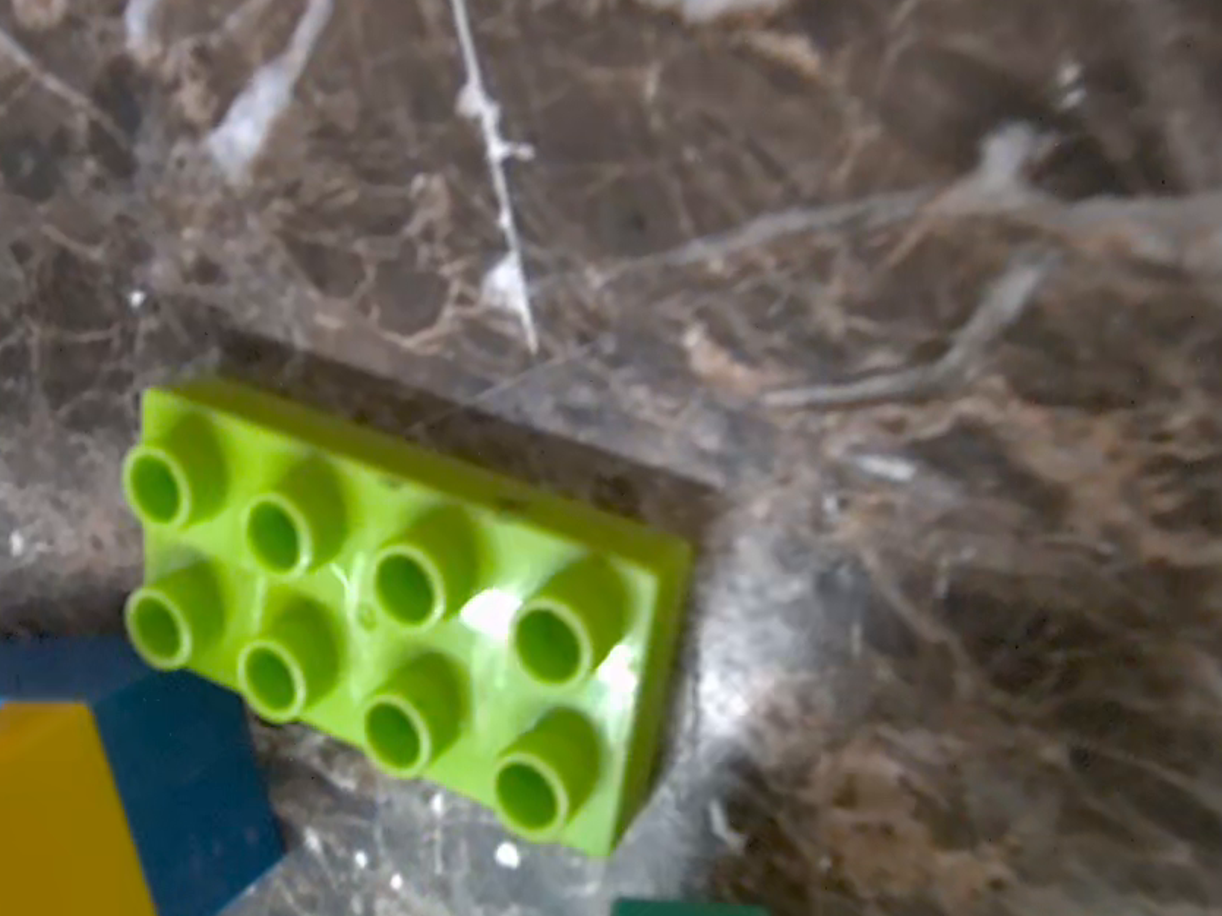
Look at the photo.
Operator: I need the width of the lime-green brick seen at (x=432, y=610).
Robot: Approximately 3.2 cm.
